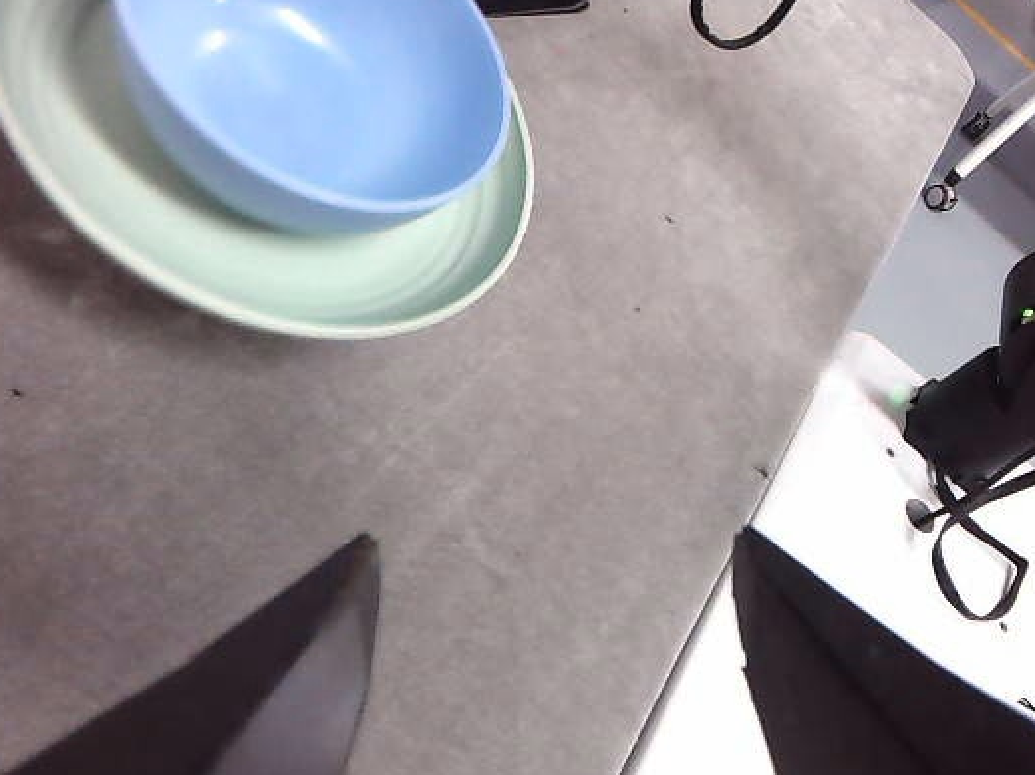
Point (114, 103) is 5 cm above the table.
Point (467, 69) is 8 cm above the table.
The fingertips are 22 cm off the table.
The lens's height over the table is 32 cm.
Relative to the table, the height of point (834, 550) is 0 cm.
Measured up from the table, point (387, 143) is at 5 cm.
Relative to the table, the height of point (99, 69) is 5 cm.
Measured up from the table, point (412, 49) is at 8 cm.
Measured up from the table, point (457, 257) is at 4 cm.
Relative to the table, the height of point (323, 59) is 6 cm.
